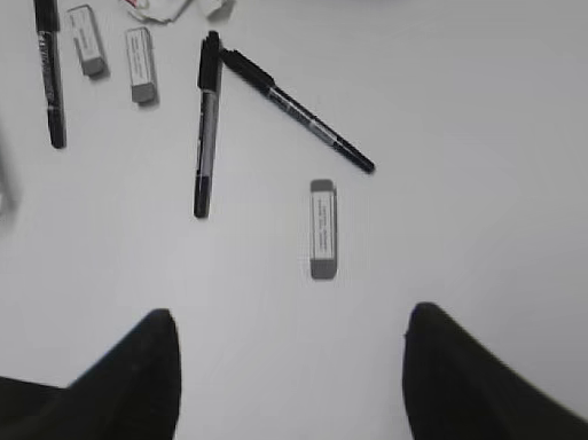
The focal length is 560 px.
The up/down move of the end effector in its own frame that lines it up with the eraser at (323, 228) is 7.8 cm down.
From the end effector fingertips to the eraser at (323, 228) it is 24.8 cm.
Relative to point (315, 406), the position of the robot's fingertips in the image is higher.
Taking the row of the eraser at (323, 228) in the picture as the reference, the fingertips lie below it.
